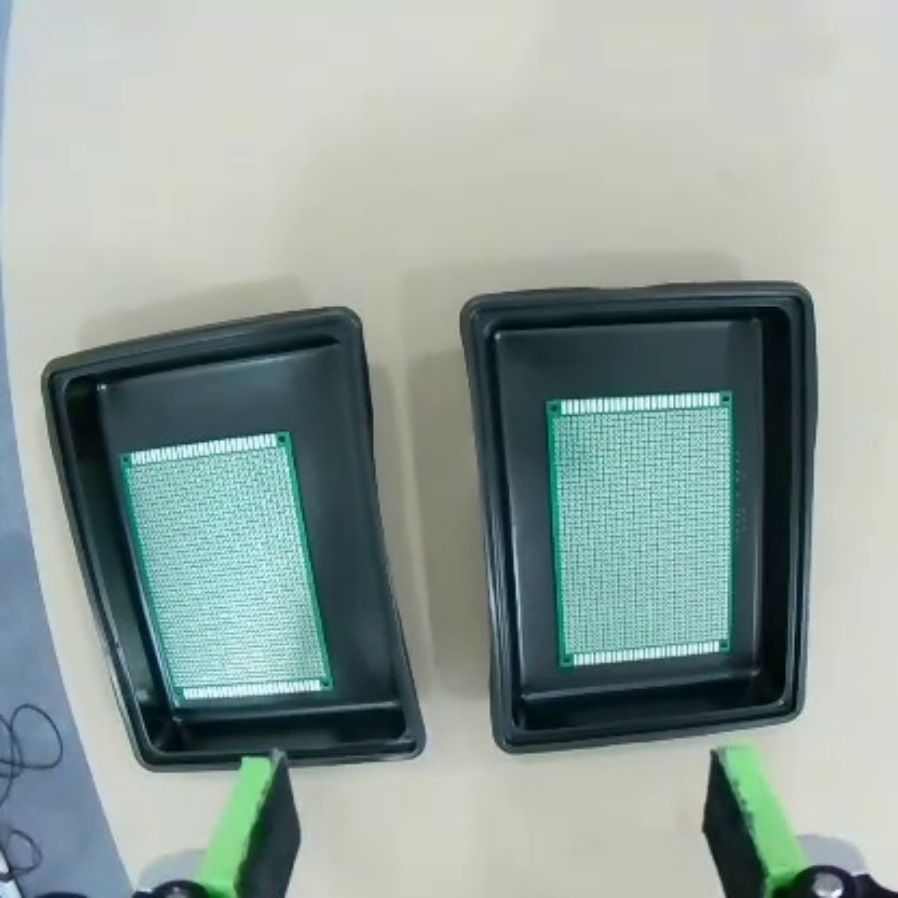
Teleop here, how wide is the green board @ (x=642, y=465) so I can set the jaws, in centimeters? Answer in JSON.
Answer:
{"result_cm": 8.0}
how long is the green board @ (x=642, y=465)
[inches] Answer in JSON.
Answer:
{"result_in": 4.7}
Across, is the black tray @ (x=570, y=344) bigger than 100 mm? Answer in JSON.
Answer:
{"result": true}
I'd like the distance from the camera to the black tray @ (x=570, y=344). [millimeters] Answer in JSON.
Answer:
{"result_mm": 311}
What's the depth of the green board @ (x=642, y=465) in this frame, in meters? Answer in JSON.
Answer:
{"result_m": 0.326}
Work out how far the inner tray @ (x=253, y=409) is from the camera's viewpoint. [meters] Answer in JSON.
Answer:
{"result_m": 0.311}
